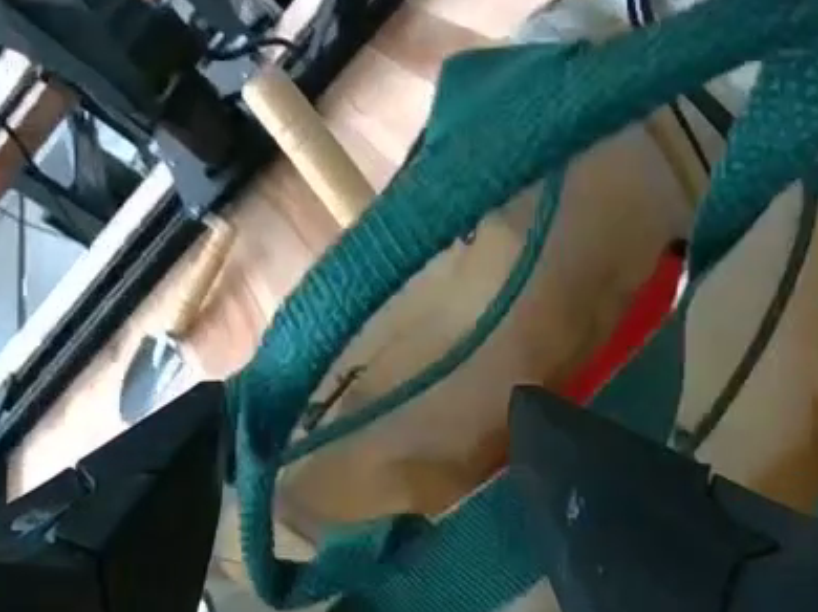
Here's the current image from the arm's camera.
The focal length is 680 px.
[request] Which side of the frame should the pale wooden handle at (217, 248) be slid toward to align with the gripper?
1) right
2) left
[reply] 1
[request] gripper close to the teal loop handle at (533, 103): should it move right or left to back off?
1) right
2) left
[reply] 2
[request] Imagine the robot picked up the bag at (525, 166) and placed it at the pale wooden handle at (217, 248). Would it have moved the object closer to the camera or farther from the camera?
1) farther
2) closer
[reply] 1
